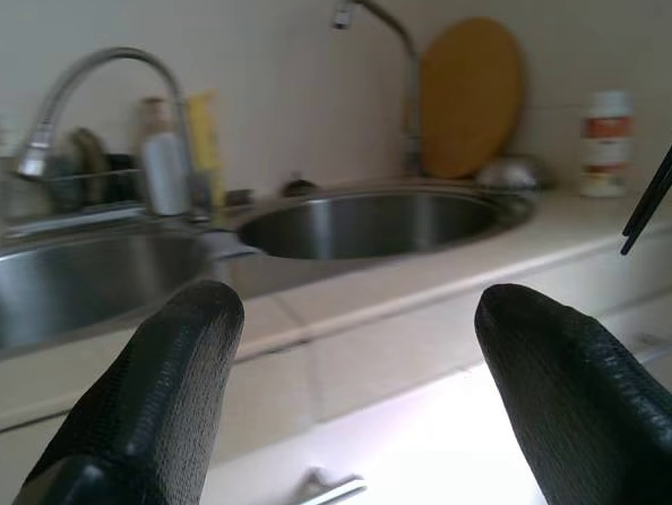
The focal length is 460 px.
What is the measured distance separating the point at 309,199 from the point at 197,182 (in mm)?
180

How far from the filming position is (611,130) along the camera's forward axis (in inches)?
23.02

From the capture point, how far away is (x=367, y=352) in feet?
1.166

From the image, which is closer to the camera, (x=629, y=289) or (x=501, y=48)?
(x=629, y=289)

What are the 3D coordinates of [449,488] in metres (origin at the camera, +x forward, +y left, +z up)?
(0.432, -0.107, -0.221)

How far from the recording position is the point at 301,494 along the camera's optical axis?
1.164 ft

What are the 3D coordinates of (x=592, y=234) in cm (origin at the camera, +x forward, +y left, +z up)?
(47.8, -26.5, 1.8)

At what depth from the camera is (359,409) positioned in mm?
362

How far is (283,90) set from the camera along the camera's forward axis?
2.639ft

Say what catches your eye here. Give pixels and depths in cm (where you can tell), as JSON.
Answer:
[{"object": "white bottle", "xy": [604, 144], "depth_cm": 59.1}, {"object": "round wooden board", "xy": [468, 93], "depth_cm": 79.8}, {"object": "chopsticks", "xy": [657, 190]}]

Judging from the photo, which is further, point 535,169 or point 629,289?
point 535,169

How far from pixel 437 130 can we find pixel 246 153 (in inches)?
13.69

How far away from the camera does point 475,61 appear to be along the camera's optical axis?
0.789 m

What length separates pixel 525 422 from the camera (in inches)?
3.24

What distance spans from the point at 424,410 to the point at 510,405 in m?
0.326

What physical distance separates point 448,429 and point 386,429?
6.9 centimetres

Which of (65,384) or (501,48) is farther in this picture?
(501,48)

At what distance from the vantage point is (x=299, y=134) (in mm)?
831
